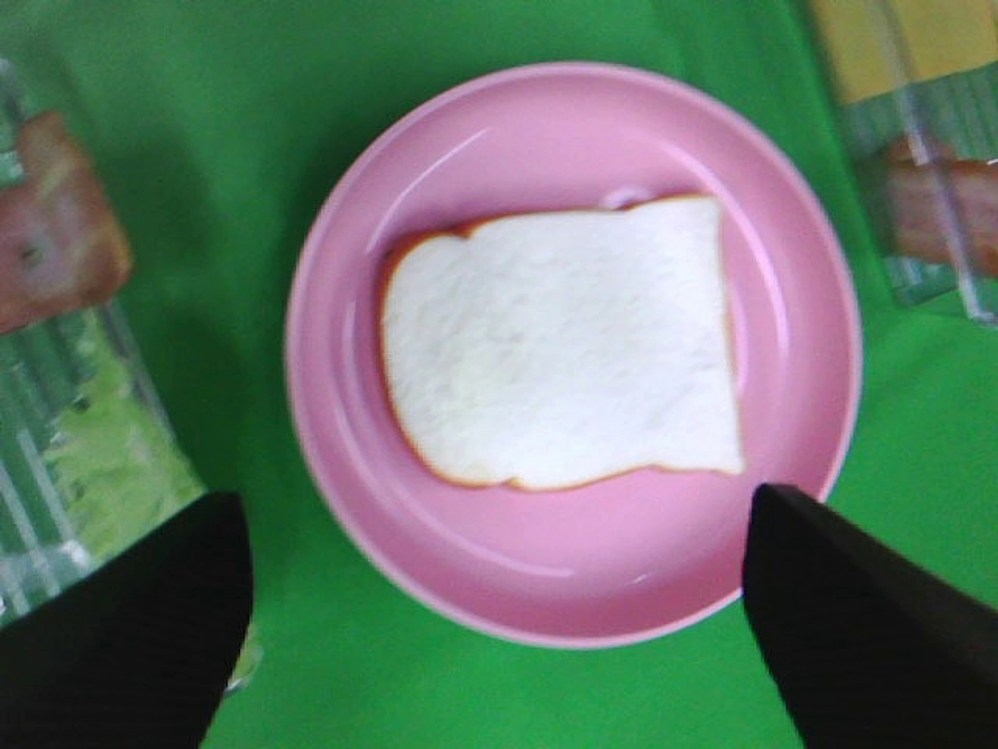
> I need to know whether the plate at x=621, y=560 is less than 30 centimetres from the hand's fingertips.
Yep.
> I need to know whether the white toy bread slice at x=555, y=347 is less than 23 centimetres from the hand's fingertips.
Yep.
